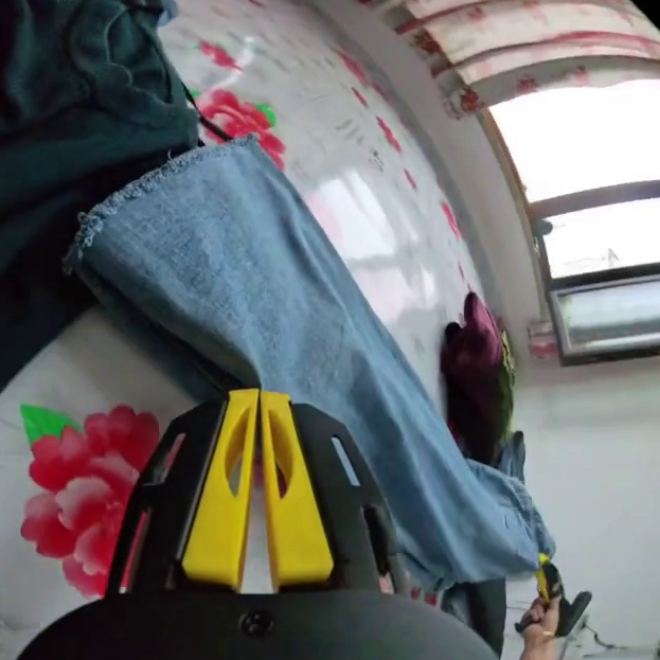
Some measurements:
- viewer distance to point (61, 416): 5.1 in
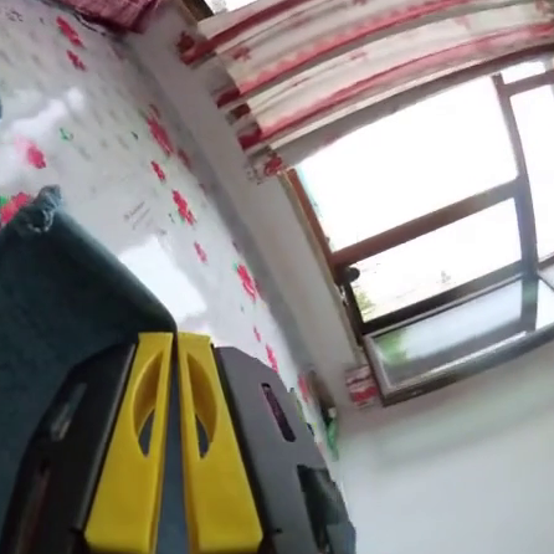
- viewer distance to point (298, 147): 82.4 in
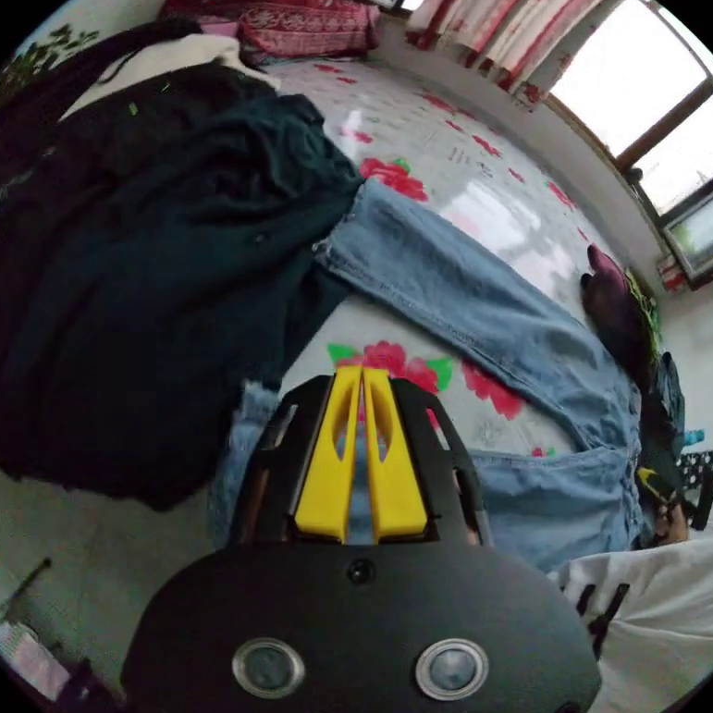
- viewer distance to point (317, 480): 2.8 in
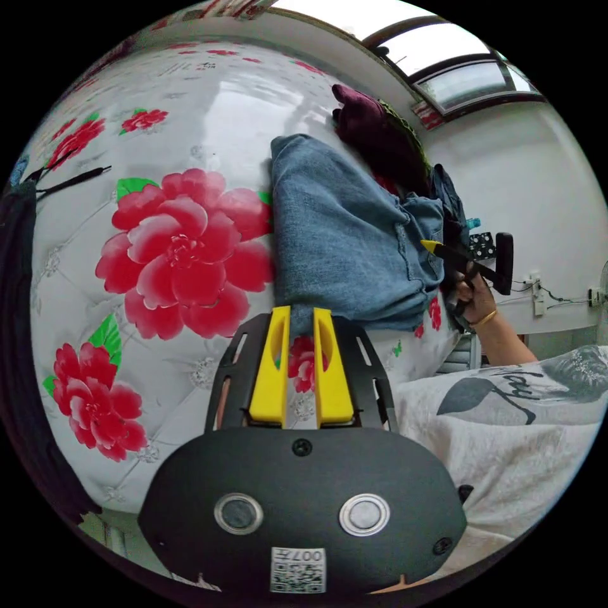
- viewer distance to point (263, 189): 8.4 in
